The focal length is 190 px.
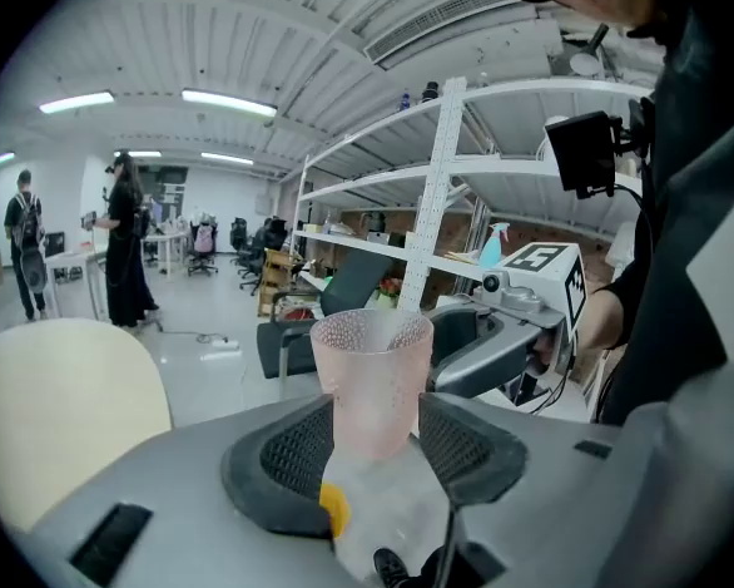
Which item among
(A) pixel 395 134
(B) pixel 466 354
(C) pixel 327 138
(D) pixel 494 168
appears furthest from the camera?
(C) pixel 327 138

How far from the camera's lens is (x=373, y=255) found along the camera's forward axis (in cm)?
106.9

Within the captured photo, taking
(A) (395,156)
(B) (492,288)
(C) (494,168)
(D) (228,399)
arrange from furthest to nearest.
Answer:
(A) (395,156)
(D) (228,399)
(C) (494,168)
(B) (492,288)

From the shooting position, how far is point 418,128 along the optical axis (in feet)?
3.369

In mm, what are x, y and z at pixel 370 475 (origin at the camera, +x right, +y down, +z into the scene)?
(5, 886, 701)

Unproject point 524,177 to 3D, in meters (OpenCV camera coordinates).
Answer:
(0.609, -0.468, 0.542)

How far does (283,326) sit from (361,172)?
2.037m

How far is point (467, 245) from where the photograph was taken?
1.199 metres

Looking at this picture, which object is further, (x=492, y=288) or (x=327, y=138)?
(x=327, y=138)

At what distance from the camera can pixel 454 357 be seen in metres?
0.116

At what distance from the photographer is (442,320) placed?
7.10 inches

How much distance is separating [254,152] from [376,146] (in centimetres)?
421.8

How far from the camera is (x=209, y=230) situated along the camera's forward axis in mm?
2782

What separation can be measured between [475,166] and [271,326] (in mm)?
1362

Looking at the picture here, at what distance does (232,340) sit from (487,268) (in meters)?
1.989

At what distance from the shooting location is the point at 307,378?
1.318m

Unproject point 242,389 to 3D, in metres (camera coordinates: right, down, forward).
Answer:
(-0.838, 0.626, 1.056)

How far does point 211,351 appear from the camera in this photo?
1303 mm

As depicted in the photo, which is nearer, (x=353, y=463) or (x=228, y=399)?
(x=353, y=463)

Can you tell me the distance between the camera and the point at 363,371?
91 millimetres

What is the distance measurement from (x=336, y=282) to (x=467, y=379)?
1141mm

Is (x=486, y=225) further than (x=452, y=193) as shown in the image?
Yes

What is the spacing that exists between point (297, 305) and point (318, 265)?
576 millimetres
